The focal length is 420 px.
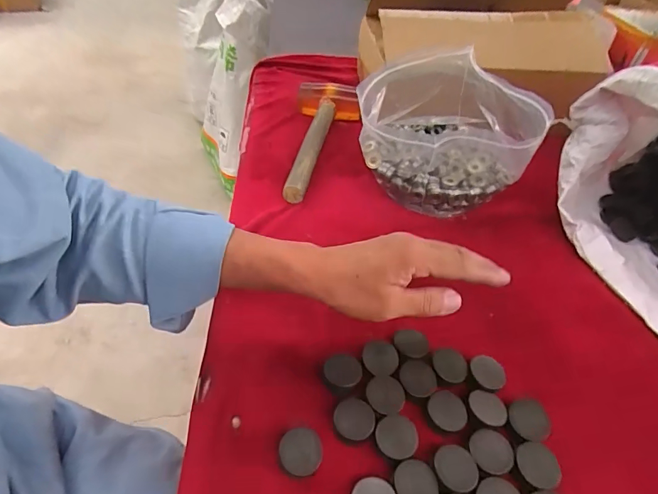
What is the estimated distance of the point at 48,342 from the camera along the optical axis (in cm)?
114.7

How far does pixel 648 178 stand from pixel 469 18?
36.0cm

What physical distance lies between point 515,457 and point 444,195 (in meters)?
0.306

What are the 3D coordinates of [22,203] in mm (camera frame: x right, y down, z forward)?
(-211, -30, 288)

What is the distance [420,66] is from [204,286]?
1.134 ft

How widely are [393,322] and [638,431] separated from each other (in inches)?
8.63

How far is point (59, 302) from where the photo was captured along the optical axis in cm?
36.2

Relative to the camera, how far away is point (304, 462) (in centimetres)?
30.9

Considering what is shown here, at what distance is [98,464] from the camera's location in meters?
0.378

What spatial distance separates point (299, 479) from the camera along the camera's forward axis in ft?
1.034

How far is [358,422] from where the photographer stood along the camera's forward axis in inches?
13.29

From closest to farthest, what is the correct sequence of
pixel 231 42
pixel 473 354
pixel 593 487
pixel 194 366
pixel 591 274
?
pixel 593 487
pixel 473 354
pixel 591 274
pixel 194 366
pixel 231 42

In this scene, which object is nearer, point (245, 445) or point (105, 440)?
point (245, 445)

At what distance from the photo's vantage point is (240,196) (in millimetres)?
567

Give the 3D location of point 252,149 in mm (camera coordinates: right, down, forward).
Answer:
(-123, -157, 673)

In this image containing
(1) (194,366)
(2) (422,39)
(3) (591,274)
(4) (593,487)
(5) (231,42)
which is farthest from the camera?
(5) (231,42)

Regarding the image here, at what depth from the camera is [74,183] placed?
1.136 feet

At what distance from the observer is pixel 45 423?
0.387 m

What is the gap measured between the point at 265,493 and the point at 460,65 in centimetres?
48.3

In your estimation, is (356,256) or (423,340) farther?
(423,340)

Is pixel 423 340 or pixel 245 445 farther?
pixel 423 340

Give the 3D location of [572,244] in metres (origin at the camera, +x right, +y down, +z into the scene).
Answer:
(0.300, -0.003, 0.513)

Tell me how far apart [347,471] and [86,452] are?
9.71 inches
